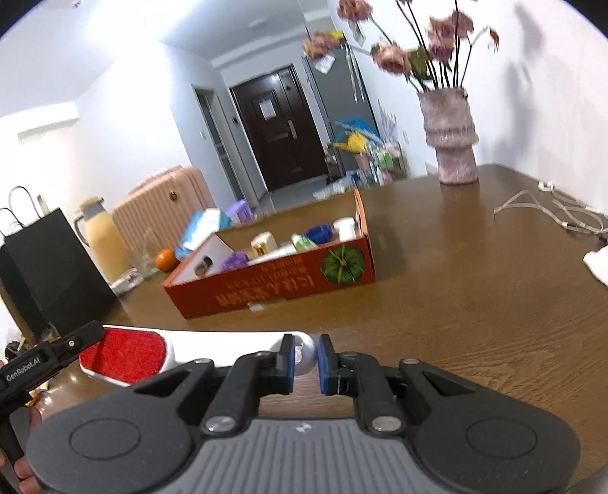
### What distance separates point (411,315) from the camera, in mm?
About 301 mm

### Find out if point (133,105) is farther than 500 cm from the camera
No

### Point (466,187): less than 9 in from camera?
No

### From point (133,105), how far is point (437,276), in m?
About 3.464 m

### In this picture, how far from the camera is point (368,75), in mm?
About 2157 mm

